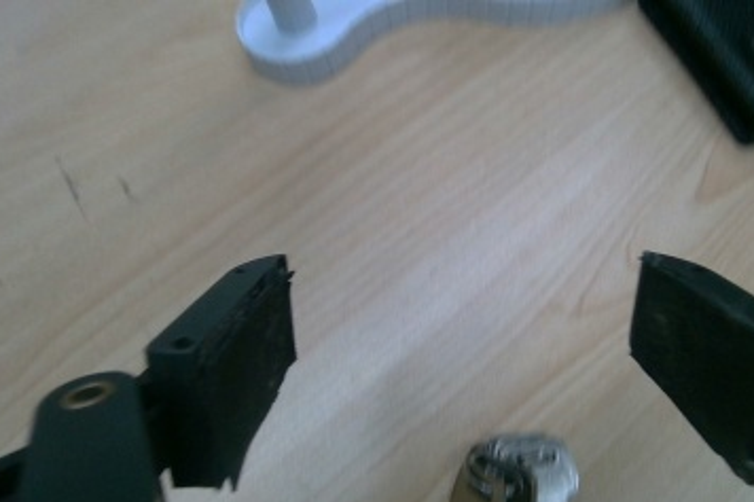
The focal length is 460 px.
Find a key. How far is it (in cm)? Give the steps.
Location: (517, 477)
Opposite edges: (460, 470), (577, 470)
Size in pixels = 577 − 460 = 117 px
Actual size ≈ 3.8 cm
Distance = focal length × actual size / size in pixels = 460 × 3.8 / 117 = 14.9 cm
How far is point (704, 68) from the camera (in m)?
0.199
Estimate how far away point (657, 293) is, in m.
0.090
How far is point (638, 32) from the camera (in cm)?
22.0
